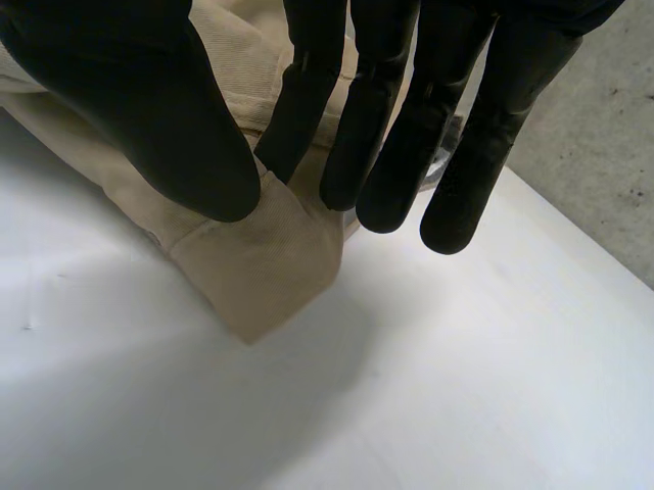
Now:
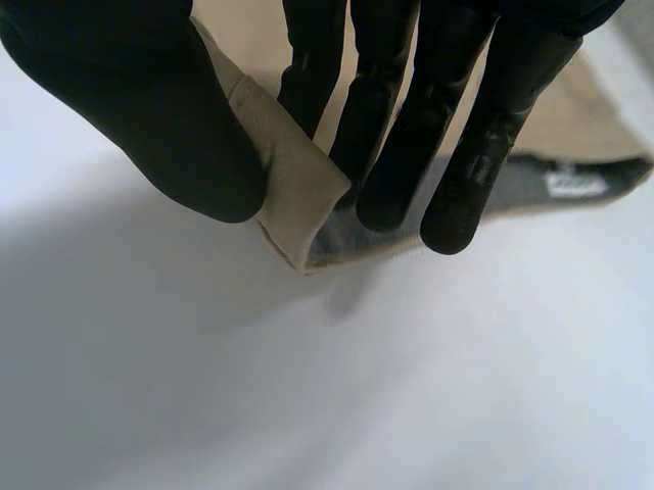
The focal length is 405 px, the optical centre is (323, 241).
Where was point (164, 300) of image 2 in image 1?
out of view
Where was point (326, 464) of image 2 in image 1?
out of view
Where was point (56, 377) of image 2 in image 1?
out of view
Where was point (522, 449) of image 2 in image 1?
out of view
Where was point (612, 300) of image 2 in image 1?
out of view
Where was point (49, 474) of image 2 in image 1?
out of view
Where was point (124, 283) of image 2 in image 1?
out of view
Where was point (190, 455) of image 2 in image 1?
out of view
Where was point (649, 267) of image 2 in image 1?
out of view
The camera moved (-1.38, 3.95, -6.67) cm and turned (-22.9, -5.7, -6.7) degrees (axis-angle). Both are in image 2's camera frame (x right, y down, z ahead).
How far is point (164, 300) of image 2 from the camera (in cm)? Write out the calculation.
In image 1: out of view, so can't triangulate
Depth ≈ 14.8 cm
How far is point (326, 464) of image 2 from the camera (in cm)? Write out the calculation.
In image 1: out of view, so can't triangulate
Depth ≈ 14.9 cm
